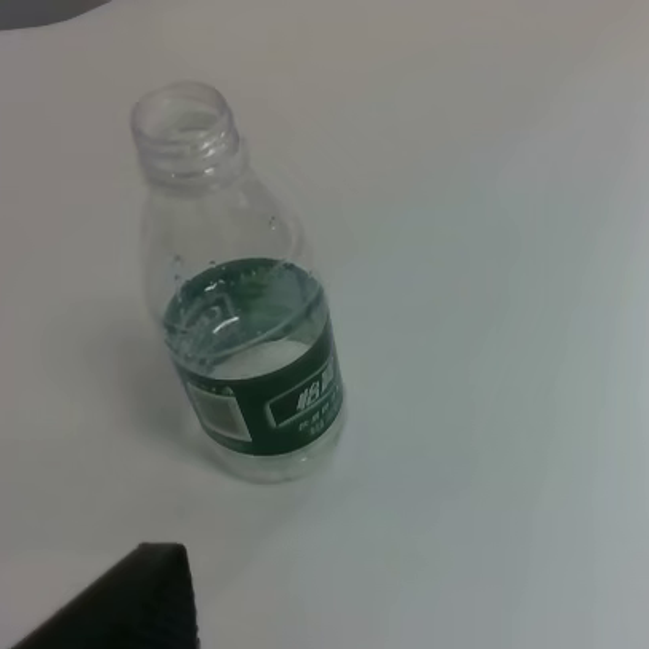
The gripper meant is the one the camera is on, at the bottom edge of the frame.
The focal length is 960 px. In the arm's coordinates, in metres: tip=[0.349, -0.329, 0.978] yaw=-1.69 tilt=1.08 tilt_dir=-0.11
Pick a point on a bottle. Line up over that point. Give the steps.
Bottle: at (238, 319)
Going straight down, the gripper lands: below the picture
Gap right in the picture ≈ -0.083 m
Gap up in the picture ≈ 0.171 m
Picture right, in the arm's axes = (cos(yaw), sin(yaw)) = (cos(-1.69), sin(-1.69)) = (-0.119, -0.993)
Picture up, in the arm's axes = (-sin(yaw), cos(yaw)) = (0.993, -0.119)
Move = gap right · picture right + gap up · picture up = -0.083 · (-0.119, -0.993) + 0.171 · (0.993, -0.119) = (0.180, 0.062) m
Target = tip + move = (0.349, -0.329) + (0.180, 0.062) = (0.529, -0.267) m
Distance to move = √(0.180² + 0.062²) = 0.190 m
Already lined up (within 0.02 m)? 0.190 ≥ 0.02, so no
